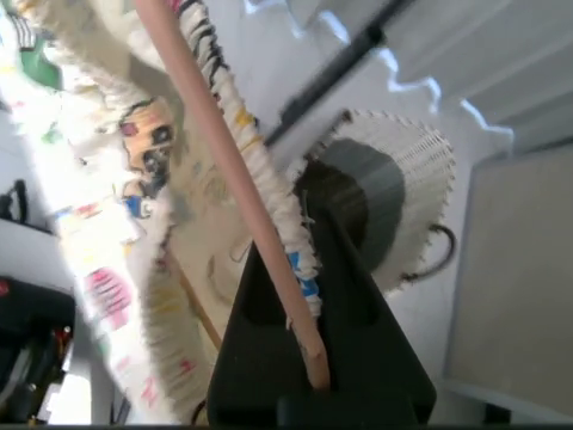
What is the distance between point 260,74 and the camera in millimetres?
1195

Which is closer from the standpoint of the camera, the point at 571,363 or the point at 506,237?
the point at 571,363

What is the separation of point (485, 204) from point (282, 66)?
0.856 m

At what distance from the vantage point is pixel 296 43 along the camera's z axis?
125.5cm

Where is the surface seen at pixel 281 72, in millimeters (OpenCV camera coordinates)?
(-21, -453, 1220)

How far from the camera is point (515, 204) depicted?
4.272ft

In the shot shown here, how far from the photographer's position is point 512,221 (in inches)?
50.74

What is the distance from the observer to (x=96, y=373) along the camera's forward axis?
28.61 inches

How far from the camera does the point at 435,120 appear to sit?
143.0 cm

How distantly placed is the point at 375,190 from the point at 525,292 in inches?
22.06

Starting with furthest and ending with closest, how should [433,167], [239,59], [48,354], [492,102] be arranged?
1. [492,102]
2. [239,59]
3. [433,167]
4. [48,354]

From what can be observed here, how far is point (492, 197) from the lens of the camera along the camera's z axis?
54.48 inches

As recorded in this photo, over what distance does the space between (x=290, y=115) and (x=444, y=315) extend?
39.63 inches

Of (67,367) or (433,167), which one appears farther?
(433,167)

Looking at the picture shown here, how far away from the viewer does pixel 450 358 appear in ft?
4.310

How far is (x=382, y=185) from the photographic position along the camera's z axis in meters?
1.055

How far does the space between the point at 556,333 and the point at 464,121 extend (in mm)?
786

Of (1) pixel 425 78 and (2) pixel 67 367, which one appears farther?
(1) pixel 425 78

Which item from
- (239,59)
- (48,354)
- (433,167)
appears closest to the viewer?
(48,354)

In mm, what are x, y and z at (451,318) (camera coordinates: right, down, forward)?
(562, 353, 1353)

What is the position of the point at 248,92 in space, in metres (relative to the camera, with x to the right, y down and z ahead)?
(-0.119, -0.376, 1.176)

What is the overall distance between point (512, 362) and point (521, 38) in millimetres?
918

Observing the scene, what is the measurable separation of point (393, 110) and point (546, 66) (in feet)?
1.466
